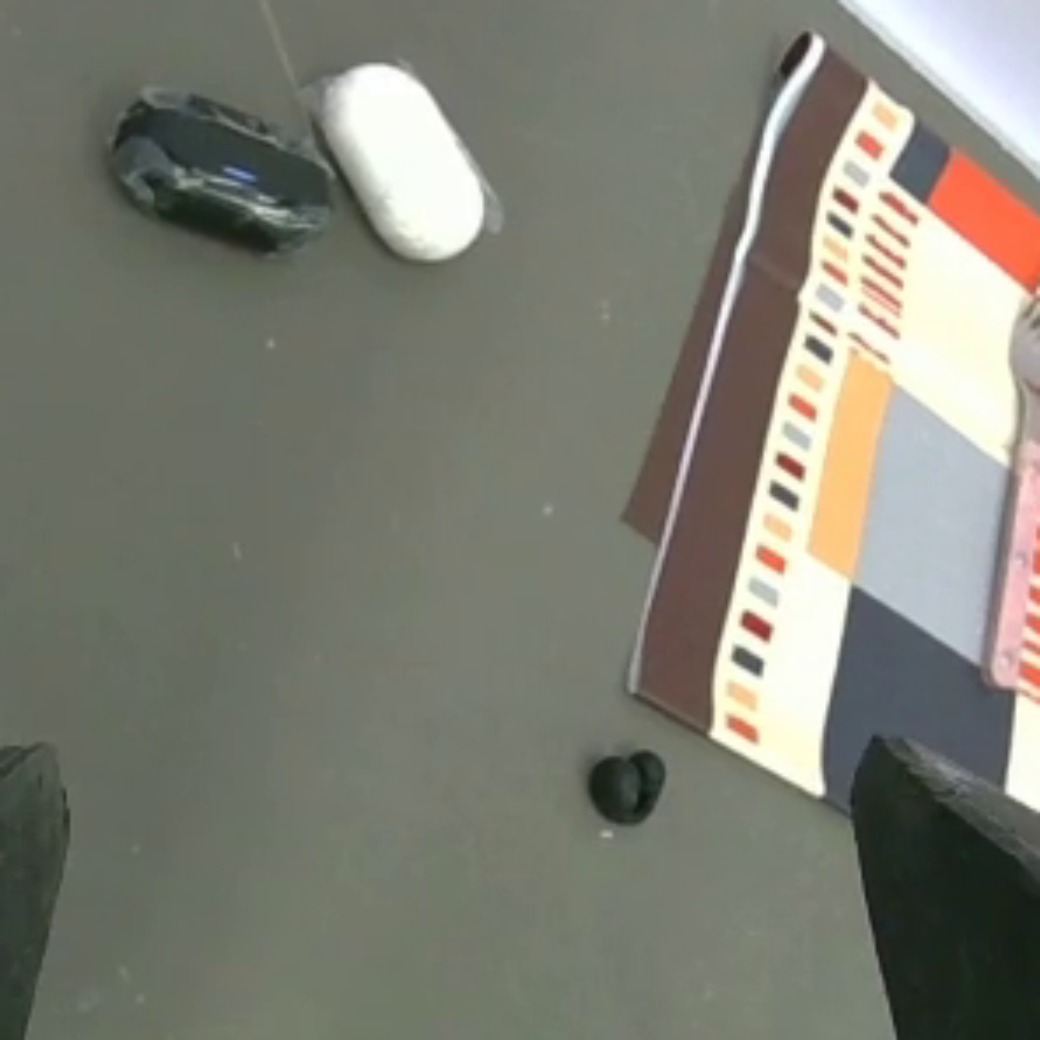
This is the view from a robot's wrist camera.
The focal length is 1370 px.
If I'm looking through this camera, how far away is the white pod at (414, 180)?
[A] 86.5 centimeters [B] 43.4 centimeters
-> B
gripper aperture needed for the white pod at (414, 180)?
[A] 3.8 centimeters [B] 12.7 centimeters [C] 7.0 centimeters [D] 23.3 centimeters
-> A
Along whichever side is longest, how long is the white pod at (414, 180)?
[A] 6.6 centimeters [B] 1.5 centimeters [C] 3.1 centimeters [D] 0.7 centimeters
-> A
